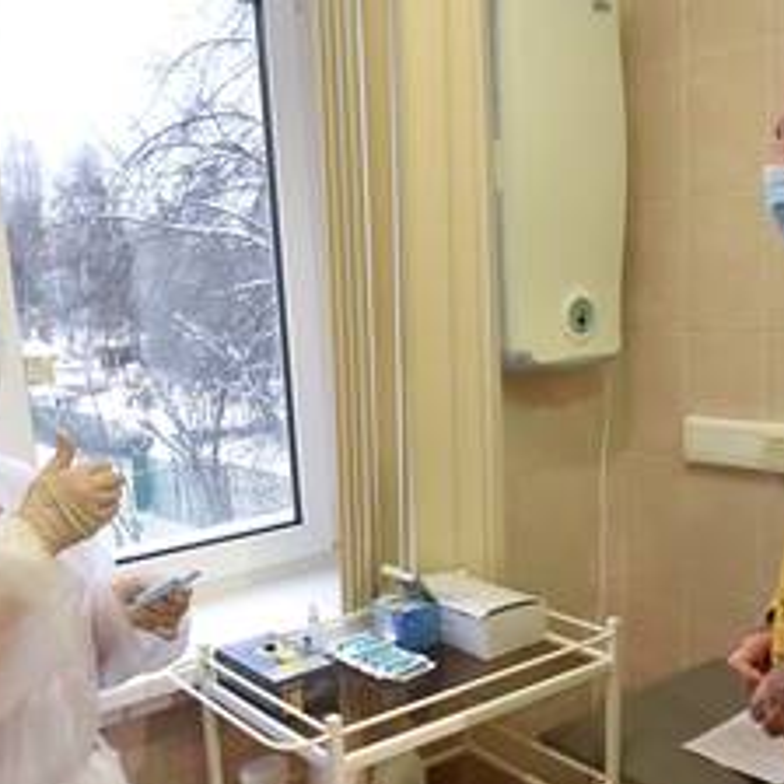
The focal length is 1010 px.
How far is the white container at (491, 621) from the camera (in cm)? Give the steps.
Edge pixels: (421, 581), (546, 626)
True size: about 19.9 cm
Size in the image = sqrt((546 - 421)^2 + (626 - 581)^2) = 133 px
Distance = focal length * true size / size in the image = 1010 * 19.9 / 133 = 151.1 cm
